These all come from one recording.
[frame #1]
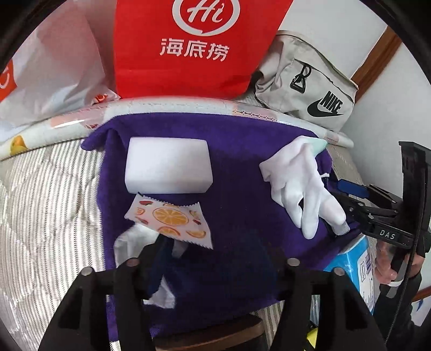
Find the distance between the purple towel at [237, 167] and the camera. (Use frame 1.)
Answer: 20.7 cm.
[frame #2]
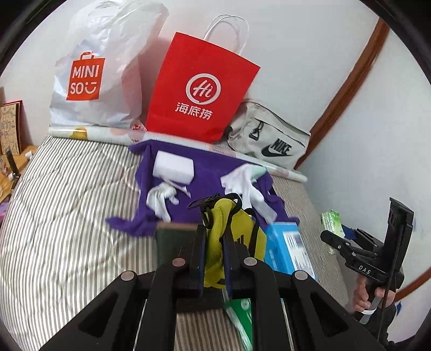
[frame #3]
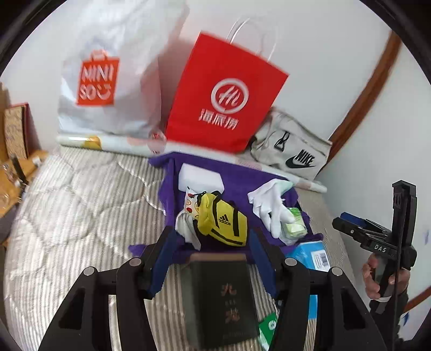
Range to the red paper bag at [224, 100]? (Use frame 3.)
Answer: 33.4 cm.
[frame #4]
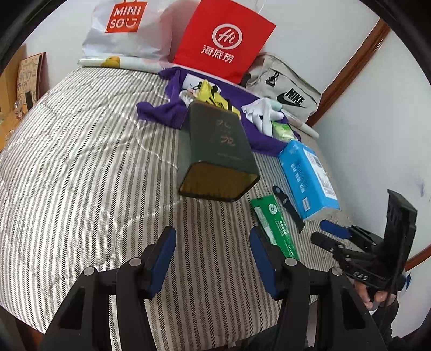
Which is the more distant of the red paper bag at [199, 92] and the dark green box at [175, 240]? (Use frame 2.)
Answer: The red paper bag.
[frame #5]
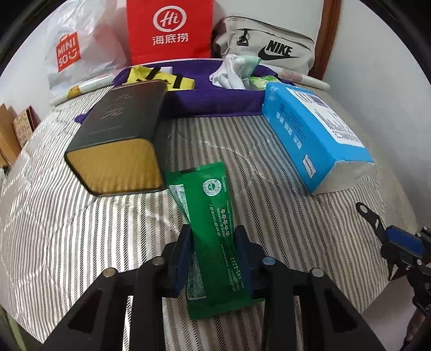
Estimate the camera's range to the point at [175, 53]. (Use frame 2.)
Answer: 26.8 cm.
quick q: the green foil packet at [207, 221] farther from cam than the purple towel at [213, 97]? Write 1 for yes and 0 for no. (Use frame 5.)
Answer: 0
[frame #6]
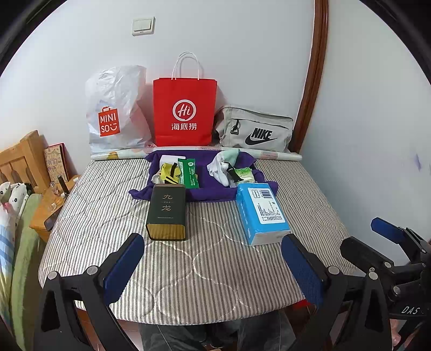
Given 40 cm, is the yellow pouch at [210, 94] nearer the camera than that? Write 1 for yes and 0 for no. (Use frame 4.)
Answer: 1
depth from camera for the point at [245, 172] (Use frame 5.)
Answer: 16.5 cm.
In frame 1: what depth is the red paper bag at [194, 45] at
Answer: 16.2 cm.
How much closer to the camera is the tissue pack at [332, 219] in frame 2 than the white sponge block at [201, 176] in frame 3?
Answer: 10.0 cm.
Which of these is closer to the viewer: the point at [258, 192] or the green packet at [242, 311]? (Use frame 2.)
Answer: The green packet at [242, 311].
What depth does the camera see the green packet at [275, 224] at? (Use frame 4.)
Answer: 22.8 cm.
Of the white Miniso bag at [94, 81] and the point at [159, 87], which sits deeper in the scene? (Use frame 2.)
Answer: The point at [159, 87].
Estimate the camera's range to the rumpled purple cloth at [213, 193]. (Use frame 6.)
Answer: 43.0 cm.
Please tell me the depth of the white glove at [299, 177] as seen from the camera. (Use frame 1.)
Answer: 17.4 cm.
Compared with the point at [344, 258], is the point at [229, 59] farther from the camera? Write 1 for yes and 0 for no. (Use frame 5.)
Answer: 1
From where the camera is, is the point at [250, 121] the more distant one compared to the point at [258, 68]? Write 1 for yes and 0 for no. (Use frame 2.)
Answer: 1
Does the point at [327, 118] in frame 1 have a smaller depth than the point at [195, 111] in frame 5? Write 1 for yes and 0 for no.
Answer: 0
